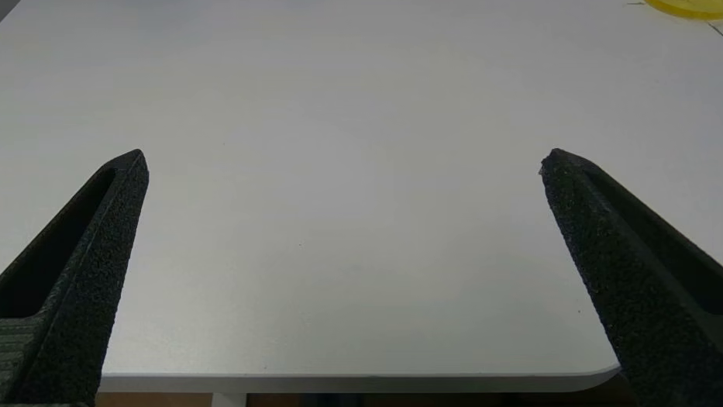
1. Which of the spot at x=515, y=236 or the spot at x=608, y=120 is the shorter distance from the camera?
spot at x=515, y=236
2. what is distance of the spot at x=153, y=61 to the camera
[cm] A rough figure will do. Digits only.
40
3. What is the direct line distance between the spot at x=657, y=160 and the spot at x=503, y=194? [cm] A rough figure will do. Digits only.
11
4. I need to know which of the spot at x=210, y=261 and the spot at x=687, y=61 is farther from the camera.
spot at x=687, y=61
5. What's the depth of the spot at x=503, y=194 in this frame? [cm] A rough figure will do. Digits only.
32
